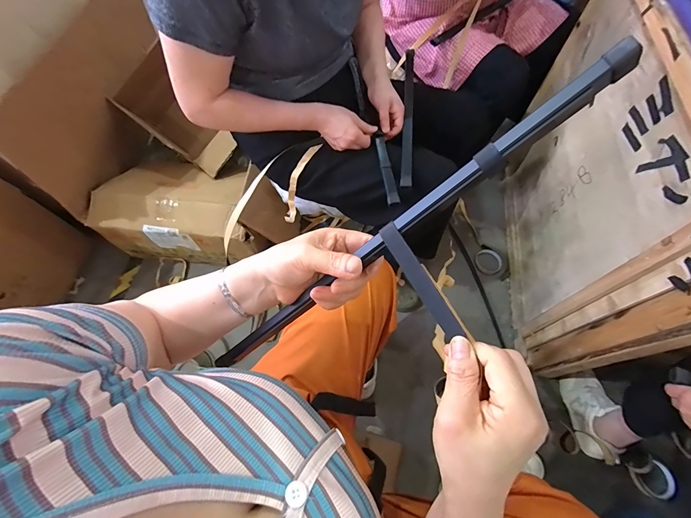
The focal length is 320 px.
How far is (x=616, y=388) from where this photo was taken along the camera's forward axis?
2.666 feet

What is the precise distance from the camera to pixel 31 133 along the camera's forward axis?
0.71m

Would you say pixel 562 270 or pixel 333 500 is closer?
pixel 333 500

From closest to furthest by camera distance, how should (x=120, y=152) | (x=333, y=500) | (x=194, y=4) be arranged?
(x=333, y=500), (x=194, y=4), (x=120, y=152)

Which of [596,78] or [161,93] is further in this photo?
[161,93]

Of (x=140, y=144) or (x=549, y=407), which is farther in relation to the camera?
(x=140, y=144)

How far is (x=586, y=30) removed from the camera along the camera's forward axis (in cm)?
80.3

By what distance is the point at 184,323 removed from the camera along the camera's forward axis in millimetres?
327

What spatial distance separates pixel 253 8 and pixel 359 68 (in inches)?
11.60

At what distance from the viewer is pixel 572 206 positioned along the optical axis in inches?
30.11

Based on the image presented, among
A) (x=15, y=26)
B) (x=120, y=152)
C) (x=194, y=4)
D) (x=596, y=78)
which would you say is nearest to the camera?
(x=596, y=78)

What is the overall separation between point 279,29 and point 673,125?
2.142 ft

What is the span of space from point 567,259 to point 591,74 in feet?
2.31

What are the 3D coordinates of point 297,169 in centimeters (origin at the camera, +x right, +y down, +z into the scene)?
(-10.1, -19.0, 67.1)

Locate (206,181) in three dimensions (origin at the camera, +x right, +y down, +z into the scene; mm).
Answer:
(-420, -234, 954)

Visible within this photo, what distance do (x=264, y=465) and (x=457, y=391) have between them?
0.484 ft

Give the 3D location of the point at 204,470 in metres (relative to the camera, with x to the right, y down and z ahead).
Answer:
(-0.092, 0.138, 0.206)

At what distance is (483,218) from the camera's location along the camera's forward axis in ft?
3.57

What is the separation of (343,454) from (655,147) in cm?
70.1

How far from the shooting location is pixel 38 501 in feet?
0.48

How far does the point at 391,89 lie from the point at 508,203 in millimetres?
710

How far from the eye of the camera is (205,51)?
18.32 inches

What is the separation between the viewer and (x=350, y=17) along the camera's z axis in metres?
0.56
